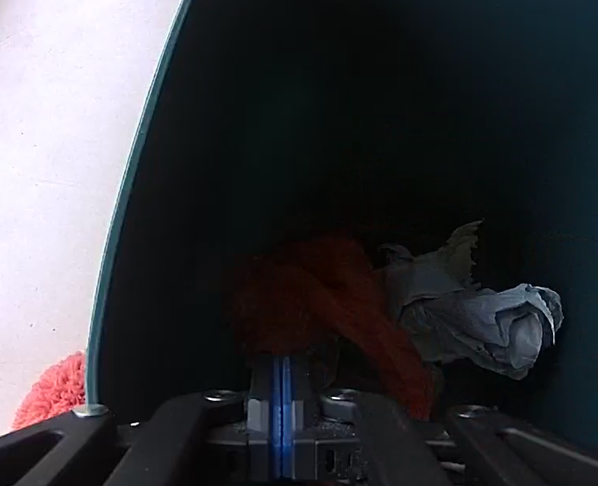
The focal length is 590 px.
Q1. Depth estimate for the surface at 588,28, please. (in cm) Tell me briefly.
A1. Along the camera's viewing axis, the surface at 588,28 is 21.1 centimetres out.

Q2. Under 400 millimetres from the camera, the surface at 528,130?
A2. yes

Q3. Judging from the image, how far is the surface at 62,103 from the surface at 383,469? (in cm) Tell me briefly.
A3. Taking depth into account, the surface at 62,103 and the surface at 383,469 are 43.0 centimetres apart.

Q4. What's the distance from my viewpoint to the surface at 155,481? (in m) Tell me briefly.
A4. The surface at 155,481 is at a depth of 0.075 metres.

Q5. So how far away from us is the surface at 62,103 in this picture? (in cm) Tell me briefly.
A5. The surface at 62,103 appears at a camera distance of 43.3 centimetres.

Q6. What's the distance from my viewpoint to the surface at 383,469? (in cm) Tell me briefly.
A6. The camera sees the surface at 383,469 at a depth of 8.0 centimetres.

